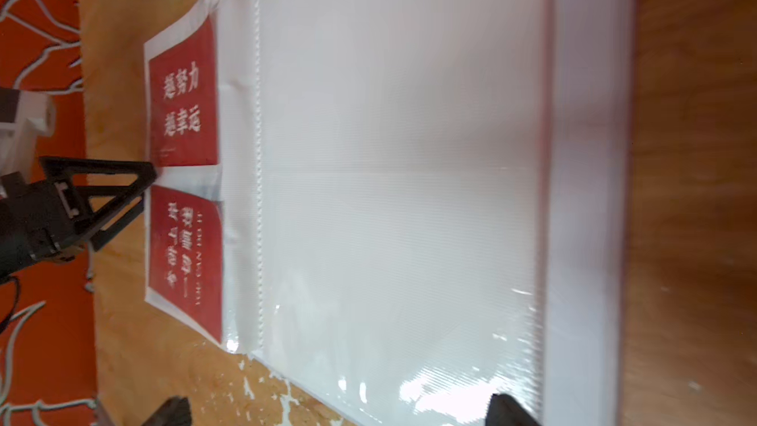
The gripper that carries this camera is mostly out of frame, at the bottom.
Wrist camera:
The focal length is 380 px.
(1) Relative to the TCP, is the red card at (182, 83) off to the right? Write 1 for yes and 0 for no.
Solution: 0
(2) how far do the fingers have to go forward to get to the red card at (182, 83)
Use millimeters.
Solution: around 294 millimeters
